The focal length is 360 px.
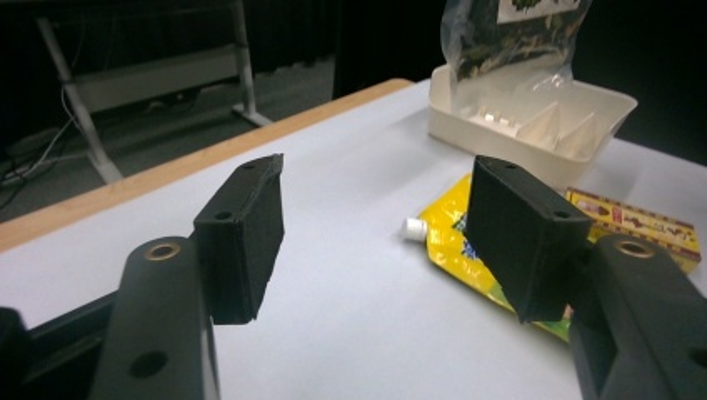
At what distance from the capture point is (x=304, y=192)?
420mm

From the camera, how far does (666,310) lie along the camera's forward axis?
0.058m

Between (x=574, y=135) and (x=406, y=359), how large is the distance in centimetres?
38.5

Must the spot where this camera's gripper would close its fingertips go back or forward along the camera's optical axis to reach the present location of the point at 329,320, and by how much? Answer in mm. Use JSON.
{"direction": "forward", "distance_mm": 178}

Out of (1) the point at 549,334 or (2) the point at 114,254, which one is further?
(2) the point at 114,254

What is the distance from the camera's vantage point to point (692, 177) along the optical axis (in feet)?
1.621

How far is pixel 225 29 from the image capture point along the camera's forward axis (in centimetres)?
208.5

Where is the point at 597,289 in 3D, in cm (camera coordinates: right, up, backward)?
(4.8, -1.7, -7.0)

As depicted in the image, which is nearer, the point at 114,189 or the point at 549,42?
the point at 549,42

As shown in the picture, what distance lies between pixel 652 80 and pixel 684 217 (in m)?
0.382

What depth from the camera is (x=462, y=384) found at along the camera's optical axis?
253 millimetres

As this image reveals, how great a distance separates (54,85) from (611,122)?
219.3 centimetres

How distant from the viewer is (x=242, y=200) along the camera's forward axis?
82 millimetres

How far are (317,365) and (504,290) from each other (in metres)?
0.200

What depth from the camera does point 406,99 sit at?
658 millimetres

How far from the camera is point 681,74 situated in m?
0.635

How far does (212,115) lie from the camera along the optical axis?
201.3 cm

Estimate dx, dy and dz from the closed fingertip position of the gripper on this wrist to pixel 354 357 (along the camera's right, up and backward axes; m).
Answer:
(-0.004, -0.119, -0.155)

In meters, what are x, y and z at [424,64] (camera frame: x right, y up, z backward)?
(0.268, 0.516, -1.367)

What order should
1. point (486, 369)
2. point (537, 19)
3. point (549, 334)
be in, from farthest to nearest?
point (537, 19) > point (549, 334) > point (486, 369)

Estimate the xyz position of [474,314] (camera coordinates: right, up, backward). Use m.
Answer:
(0.100, -0.095, -0.300)

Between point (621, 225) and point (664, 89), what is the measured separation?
1.564ft

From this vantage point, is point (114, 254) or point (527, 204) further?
point (114, 254)

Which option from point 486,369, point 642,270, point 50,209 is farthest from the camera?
point 50,209

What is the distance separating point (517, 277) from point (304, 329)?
0.223 metres

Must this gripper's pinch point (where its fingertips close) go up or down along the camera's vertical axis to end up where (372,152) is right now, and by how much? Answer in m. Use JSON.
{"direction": "up", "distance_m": 0.061}

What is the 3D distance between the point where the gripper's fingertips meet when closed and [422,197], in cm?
32.6
